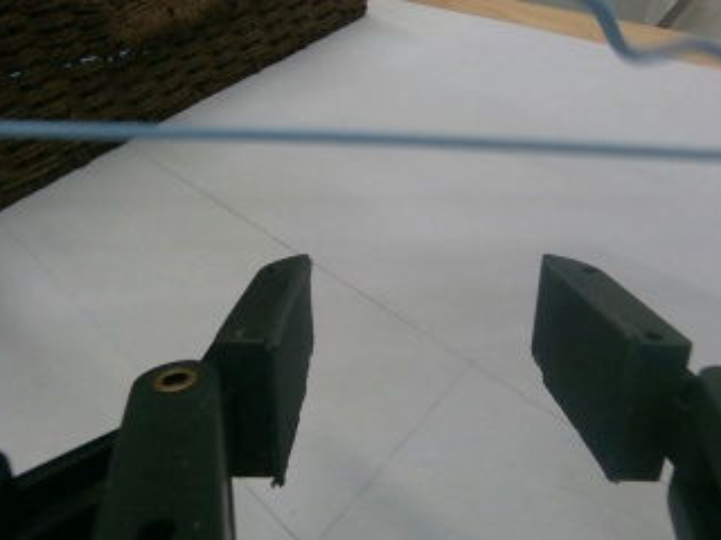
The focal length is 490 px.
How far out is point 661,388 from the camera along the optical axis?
7.0cm

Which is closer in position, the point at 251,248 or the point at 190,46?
the point at 251,248

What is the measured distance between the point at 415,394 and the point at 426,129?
18.9 cm

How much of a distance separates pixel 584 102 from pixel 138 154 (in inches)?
11.87

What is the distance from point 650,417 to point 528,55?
0.364 meters

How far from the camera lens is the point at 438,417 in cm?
18.7

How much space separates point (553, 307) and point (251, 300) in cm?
5.7

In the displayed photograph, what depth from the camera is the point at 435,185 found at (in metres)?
0.279

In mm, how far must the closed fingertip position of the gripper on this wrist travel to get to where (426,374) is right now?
96

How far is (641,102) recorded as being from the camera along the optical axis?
0.313 meters

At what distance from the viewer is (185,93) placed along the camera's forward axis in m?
0.364

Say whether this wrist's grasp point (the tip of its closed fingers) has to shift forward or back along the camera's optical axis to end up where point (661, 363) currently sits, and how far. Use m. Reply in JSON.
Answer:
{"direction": "back", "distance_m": 0.043}

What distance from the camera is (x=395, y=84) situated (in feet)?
1.190

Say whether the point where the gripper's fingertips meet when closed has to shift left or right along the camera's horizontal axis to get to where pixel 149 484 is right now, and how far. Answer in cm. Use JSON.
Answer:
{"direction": "left", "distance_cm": 3.5}

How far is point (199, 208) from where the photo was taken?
290mm

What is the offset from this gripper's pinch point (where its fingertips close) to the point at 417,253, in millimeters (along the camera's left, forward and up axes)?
(-16, 134, 15)

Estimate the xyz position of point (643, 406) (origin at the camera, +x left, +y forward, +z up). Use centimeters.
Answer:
(-4.2, 7.1, -2.0)

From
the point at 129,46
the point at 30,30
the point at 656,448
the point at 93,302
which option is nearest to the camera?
the point at 656,448

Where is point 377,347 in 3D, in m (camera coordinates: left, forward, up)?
(-0.007, 0.212, -0.033)

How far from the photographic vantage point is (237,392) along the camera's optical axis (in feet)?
0.242

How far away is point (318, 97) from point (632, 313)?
1.062 ft

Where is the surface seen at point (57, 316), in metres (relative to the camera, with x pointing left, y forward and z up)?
(0.149, 0.246, -0.023)

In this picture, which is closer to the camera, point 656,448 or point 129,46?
point 656,448

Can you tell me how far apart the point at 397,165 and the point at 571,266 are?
0.696 ft

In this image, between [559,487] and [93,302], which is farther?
[93,302]

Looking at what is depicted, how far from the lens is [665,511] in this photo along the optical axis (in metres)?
0.156

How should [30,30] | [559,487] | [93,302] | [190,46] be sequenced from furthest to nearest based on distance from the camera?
[190,46], [30,30], [93,302], [559,487]
